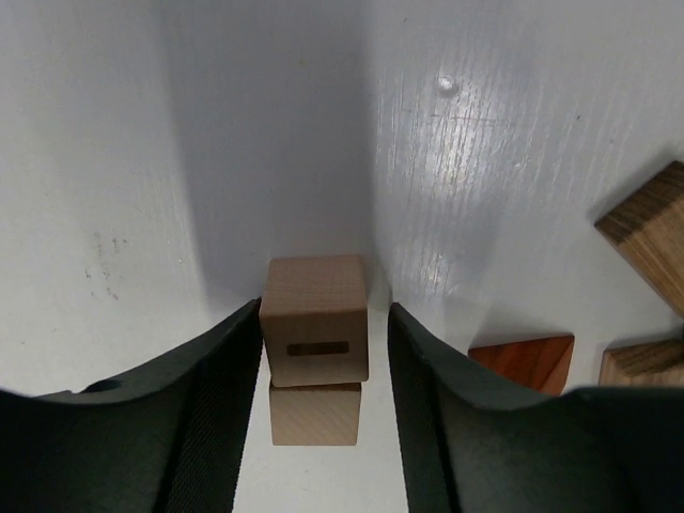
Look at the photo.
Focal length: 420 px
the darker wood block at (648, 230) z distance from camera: 122 millimetres
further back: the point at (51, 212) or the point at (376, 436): The point at (376, 436)
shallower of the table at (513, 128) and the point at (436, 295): The table at (513, 128)
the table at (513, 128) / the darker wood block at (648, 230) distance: 50 millimetres
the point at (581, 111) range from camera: 116 millimetres
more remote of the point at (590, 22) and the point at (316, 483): The point at (316, 483)
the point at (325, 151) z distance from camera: 120 millimetres
